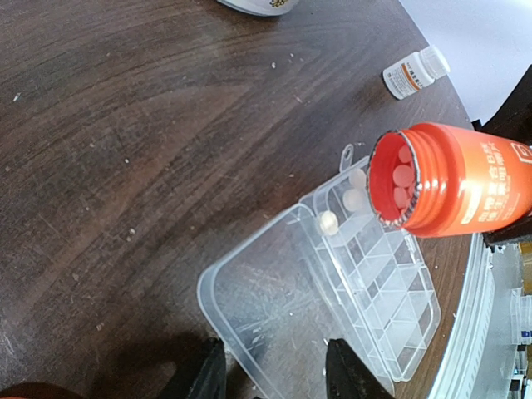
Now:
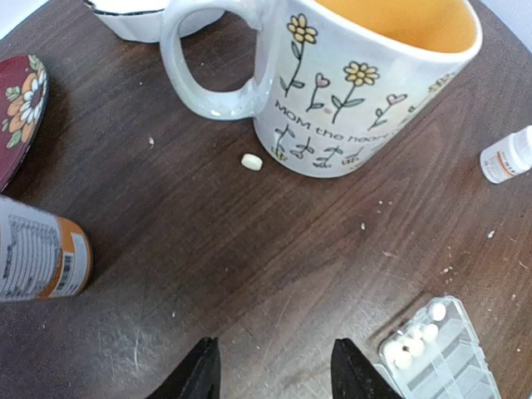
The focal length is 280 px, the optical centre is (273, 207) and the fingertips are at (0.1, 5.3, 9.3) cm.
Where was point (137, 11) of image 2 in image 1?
out of view
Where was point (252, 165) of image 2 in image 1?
out of view
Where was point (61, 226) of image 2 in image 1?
out of view
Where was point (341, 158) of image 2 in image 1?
out of view
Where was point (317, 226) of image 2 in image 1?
[225, 46]
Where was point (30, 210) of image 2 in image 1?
out of view
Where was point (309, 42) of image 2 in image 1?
out of view
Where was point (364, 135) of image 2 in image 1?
out of view
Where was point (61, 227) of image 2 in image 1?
out of view
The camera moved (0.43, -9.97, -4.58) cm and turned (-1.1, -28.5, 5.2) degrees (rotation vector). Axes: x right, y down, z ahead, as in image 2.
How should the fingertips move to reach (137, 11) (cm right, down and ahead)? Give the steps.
Same point in image 1: out of view, so can't triangulate
Depth ~ 14.8 cm
Right of the camera ~ -9.6 cm
Down from the camera ~ -13.9 cm
From the fingertips = (right, down, depth) - fingertips = (-9.6, -13.9, 14.8) - (0.1, 5.3, 9.3) = (-9.7, -19.2, 5.5) cm
Would closing now pinch that exact spot? no
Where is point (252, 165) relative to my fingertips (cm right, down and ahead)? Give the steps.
Same point in image 1: out of view, so can't triangulate
Depth ~ 17.0 cm
Right of the camera = (x - centre x) * depth / focal length = (252 - 273) * 17.0 / 280 = -1.3 cm
Down from the camera = (y - centre y) * depth / focal length = (165 - 207) * 17.0 / 280 = -2.5 cm
From the fingertips = (right, down, depth) - fingertips = (-1.3, -2.5, 17.0) - (0.1, 5.3, 9.3) = (-1.4, -7.8, 7.7) cm
Would closing now pinch that exact spot? no
